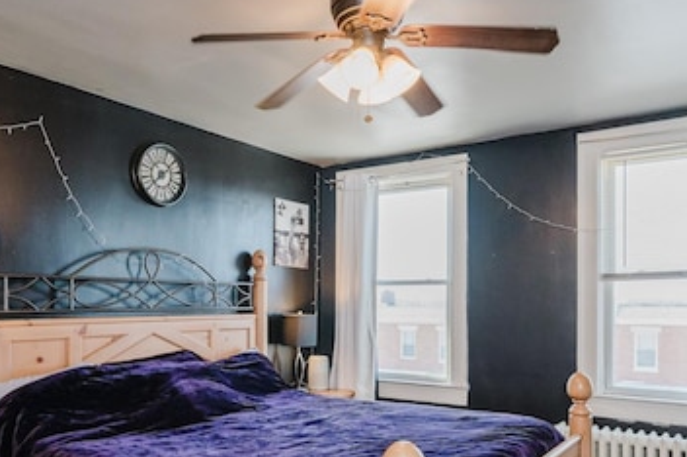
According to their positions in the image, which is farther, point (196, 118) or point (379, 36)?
point (196, 118)

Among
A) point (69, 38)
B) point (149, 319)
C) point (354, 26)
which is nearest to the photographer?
point (354, 26)

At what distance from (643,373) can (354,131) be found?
7.81 feet

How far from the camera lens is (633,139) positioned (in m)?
3.85

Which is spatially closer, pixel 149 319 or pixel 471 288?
pixel 149 319

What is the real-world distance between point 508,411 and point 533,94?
2.05m

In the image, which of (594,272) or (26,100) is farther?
(594,272)

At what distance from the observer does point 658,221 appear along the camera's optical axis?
381cm

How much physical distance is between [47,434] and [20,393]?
0.91 feet

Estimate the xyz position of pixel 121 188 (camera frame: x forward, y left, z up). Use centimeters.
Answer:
(355, 130, 22)

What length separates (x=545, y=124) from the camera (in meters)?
4.00

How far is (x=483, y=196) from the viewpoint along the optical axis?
4.37 metres

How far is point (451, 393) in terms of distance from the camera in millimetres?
4306

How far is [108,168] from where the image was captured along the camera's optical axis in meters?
3.49

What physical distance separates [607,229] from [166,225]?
2.77 meters

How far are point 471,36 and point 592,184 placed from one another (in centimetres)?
232

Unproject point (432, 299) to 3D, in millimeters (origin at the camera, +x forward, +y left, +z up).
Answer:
(4589, -661, -548)

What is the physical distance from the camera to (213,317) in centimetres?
387

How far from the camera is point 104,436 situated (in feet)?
8.19

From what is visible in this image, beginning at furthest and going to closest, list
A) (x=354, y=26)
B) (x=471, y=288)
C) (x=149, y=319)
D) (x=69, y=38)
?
1. (x=471, y=288)
2. (x=149, y=319)
3. (x=69, y=38)
4. (x=354, y=26)

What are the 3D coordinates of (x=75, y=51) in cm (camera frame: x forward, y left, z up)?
(288, 125, 81)

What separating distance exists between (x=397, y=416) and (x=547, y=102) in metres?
1.95

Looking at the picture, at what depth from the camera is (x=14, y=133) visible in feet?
10.0
